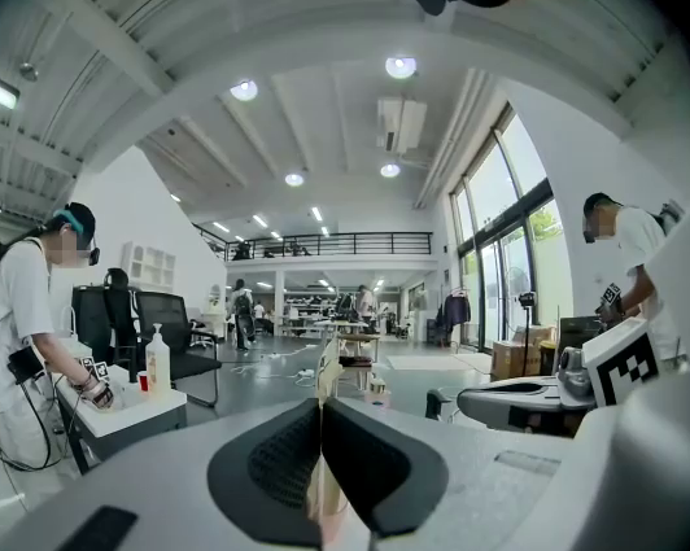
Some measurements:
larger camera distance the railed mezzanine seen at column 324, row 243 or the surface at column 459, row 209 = the railed mezzanine seen at column 324, row 243
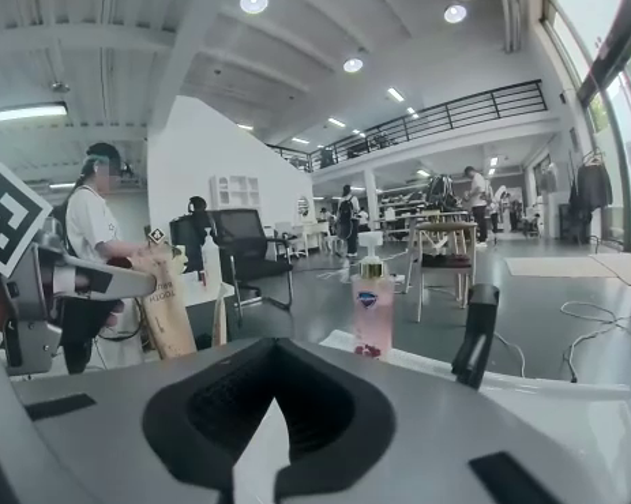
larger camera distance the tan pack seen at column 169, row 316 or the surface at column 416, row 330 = the surface at column 416, row 330
